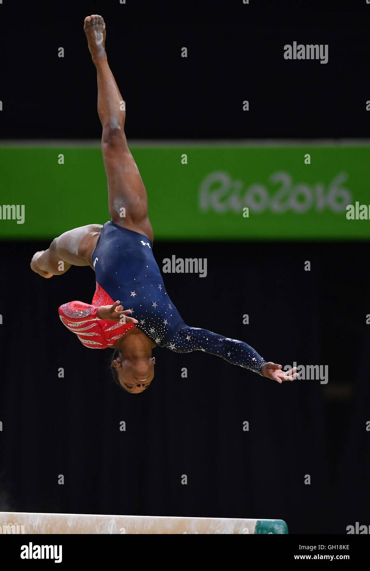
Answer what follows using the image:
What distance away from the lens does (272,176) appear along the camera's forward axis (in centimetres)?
1070

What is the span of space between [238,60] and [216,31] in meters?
0.28

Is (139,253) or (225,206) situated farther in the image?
(225,206)

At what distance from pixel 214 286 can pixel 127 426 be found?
1179 mm

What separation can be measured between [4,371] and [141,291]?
13.6 feet

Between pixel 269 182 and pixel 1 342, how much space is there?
7.30ft

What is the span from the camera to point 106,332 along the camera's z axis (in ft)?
23.1

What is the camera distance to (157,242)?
11.0 meters

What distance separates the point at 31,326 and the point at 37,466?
0.99 meters

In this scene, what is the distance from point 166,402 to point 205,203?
1.43m

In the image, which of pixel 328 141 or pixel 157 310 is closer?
pixel 157 310

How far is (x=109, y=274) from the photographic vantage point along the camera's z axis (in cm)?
709

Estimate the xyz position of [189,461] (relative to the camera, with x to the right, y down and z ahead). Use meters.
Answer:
(0.03, 1.23, 10.73)

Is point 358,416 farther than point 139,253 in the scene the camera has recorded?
Yes

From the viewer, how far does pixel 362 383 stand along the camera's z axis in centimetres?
1087

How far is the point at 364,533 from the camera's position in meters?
10.4

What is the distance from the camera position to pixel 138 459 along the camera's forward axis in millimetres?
10734

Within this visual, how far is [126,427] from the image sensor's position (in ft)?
35.2

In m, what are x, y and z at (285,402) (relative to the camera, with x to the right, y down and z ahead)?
(0.71, 0.83, 10.76)

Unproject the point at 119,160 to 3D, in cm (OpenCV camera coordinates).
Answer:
(-32, -61, 739)
